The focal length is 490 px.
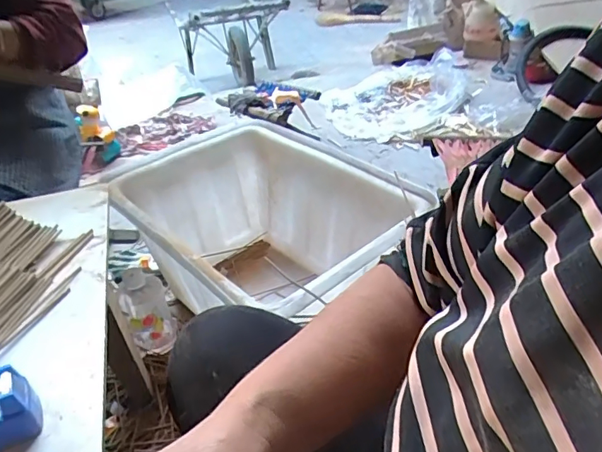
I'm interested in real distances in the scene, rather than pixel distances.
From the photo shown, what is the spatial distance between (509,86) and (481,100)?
226 mm

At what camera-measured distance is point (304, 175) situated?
1114mm

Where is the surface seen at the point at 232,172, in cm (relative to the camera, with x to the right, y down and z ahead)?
(-16.4, -12.8, 118.8)

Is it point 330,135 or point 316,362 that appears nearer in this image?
point 316,362

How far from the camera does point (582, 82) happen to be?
0.224m

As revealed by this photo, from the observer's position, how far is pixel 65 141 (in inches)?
41.17

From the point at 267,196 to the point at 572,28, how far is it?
69.64 inches

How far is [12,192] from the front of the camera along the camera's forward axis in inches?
32.77

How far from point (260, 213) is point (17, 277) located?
0.717 metres

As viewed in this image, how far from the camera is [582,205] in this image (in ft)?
0.629

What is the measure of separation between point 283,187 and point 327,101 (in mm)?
831

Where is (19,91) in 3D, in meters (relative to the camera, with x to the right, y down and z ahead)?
(-0.532, -0.255, 0.937)

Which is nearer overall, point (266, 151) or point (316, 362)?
point (316, 362)

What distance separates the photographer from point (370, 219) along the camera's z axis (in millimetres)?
1001

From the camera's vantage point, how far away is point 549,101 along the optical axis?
0.752 feet

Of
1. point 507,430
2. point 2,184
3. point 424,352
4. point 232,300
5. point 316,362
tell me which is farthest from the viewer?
point 2,184

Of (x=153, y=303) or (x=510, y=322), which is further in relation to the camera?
(x=153, y=303)

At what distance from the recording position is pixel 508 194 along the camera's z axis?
9.32 inches

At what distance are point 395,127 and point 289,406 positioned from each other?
5.178 feet

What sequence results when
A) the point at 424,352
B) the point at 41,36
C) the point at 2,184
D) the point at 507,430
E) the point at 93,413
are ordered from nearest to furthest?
the point at 507,430 → the point at 424,352 → the point at 93,413 → the point at 2,184 → the point at 41,36

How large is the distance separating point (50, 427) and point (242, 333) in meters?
0.184

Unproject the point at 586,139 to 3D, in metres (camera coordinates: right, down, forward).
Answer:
(0.117, -0.035, 0.202)

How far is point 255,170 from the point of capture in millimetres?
1207
